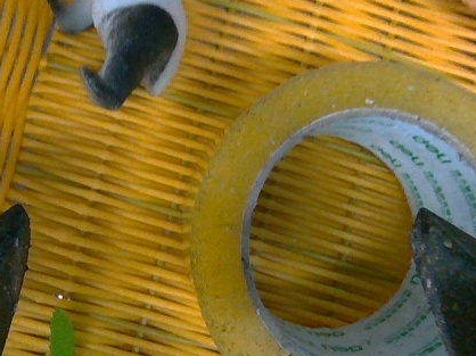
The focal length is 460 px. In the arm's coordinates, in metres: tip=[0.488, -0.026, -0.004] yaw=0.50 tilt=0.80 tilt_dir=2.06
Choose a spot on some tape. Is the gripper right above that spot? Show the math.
Tape: at (461, 165)
Going straight down, the gripper lands at: (206, 232)
Gap right in the image ≈ 0.080 m
Gap up in the image ≈ 0.022 m
Image right, in the arm's axes = (cos(yaw), sin(yaw)) = (cos(0.50), sin(0.50)) = (0.878, 0.479)
Image up, in the arm's axes = (-sin(yaw), cos(yaw)) = (-0.479, 0.878)
Move = gap right * image right + gap up * image up = 0.080 * (0.878, 0.479) + 0.022 * (-0.479, 0.878) = (0.060, 0.058) m
Target = tip + move = (0.488, -0.026) + (0.060, 0.058) = (0.548, 0.032) m
Length of the move = sqrt(0.060^2 + 0.058^2) = 0.083 m
Lined up (within 0.02 m)? 0.083 >= 0.02, so no
